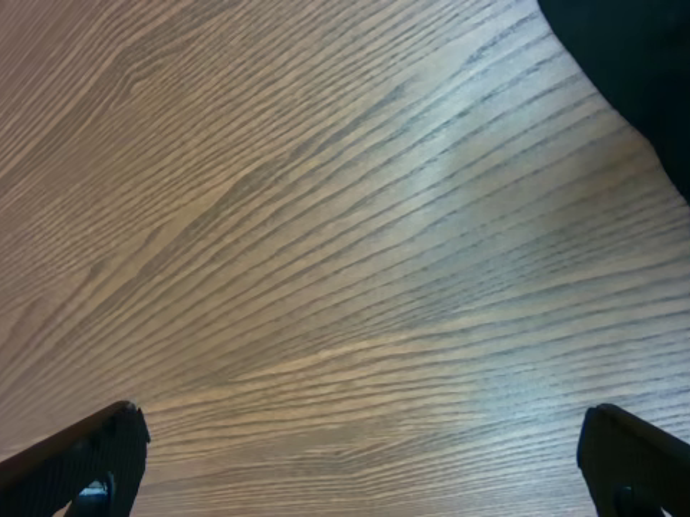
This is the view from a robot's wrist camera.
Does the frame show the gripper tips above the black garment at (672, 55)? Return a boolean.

False

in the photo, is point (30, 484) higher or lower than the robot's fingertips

Lower

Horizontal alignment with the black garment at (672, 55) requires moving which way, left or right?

right

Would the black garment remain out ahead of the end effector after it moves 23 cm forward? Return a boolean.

False

